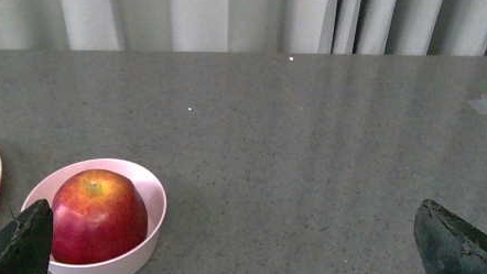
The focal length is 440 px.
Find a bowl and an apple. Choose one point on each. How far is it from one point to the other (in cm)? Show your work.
Bowl: at (107, 273), depth ≈ 32.7 cm
Apple: at (100, 218), depth ≈ 32.5 cm
Offset in the image plane ≈ 4.2 cm
Depth offset = 32.7 − 32.5 = 0.2 cm
Distance = √(offset in the image plane² + depth offset²) = √(4.2² + 0.2²) = 4.2 cm
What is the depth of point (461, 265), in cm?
8.4
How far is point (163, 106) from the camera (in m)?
0.585
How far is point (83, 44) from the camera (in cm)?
73.6
